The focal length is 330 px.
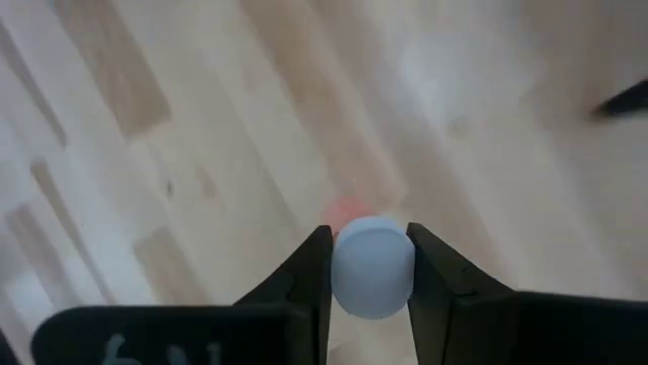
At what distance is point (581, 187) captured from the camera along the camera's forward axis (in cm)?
24.4

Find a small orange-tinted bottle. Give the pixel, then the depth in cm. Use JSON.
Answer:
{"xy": [349, 211], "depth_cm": 25.8}

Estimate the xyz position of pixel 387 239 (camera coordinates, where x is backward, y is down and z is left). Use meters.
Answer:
(-0.090, 0.015, -0.017)

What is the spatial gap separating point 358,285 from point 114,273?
0.888ft

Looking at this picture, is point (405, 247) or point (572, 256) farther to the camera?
point (572, 256)

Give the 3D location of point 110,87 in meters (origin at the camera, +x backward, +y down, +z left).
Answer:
(-0.268, -0.080, 0.178)

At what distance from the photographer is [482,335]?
51 millimetres

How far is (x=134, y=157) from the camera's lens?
0.270 meters

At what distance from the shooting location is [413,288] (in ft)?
0.255

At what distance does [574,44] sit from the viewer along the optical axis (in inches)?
9.38

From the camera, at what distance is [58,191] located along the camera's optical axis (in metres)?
0.276

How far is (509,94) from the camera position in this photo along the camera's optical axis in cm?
24.4

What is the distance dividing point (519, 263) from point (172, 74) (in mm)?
312

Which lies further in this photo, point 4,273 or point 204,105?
point 4,273

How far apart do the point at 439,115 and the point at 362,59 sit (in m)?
0.073

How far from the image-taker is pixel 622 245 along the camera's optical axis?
9.62 inches

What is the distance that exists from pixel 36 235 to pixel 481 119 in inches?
15.00

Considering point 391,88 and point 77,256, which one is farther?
point 77,256
